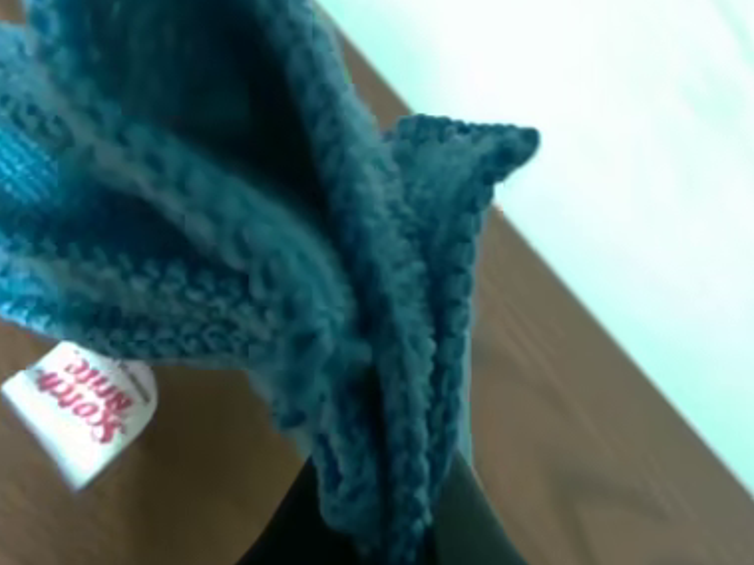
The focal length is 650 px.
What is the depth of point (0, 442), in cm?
19.7
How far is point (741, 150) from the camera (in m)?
0.304
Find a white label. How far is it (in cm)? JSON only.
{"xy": [78, 412], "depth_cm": 21.2}
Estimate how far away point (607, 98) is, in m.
0.314
